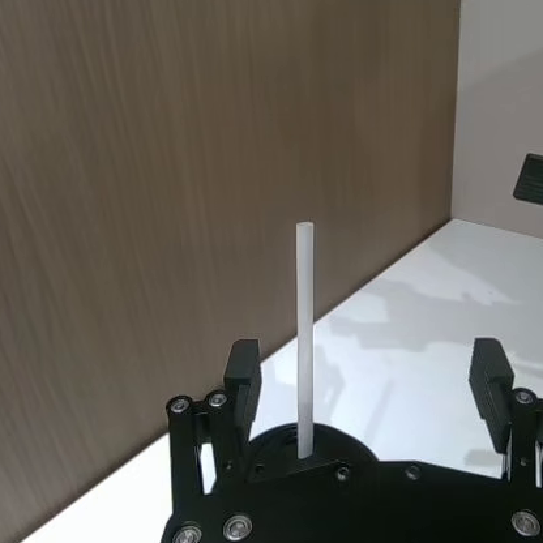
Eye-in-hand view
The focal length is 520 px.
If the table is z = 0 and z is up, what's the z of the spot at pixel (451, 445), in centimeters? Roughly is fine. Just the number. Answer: 0
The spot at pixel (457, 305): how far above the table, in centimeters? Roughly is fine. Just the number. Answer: 0
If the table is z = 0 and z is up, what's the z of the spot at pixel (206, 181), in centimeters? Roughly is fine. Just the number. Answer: 18
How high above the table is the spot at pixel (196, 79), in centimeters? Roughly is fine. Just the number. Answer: 25
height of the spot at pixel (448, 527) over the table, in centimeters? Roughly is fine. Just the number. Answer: 21
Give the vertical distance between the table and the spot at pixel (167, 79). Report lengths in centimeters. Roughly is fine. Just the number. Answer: 25
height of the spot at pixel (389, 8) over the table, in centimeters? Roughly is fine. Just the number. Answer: 30
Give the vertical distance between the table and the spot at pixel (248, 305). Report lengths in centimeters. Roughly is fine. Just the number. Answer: 5
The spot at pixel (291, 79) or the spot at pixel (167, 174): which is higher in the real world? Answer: spot at pixel (291, 79)
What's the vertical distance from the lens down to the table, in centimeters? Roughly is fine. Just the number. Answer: 30
